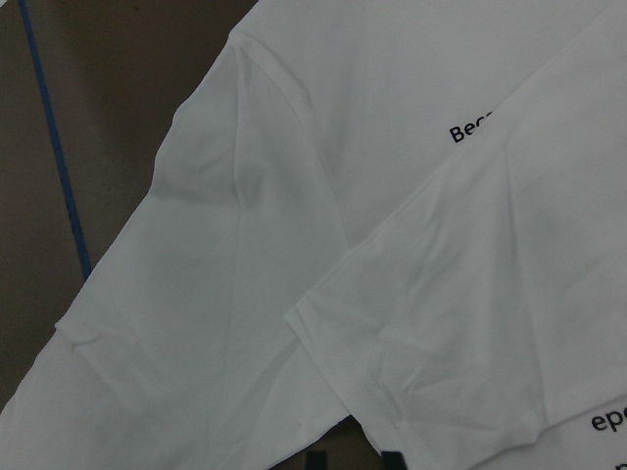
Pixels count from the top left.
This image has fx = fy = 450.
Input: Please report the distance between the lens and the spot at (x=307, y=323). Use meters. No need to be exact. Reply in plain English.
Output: The camera sees the spot at (x=307, y=323) at a depth of 0.28 meters.
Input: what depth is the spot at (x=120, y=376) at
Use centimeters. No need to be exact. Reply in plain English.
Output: From where the picture was taken, the spot at (x=120, y=376) is about 34 centimeters away.
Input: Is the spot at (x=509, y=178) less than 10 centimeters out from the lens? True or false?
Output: false
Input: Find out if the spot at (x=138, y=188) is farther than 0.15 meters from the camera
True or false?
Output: true
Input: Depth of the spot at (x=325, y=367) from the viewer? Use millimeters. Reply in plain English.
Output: From the lens, the spot at (x=325, y=367) is about 271 millimeters away.
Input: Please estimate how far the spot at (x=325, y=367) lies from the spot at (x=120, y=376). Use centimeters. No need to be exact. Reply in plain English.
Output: Taking depth into account, the spot at (x=325, y=367) and the spot at (x=120, y=376) are 17 centimeters apart.
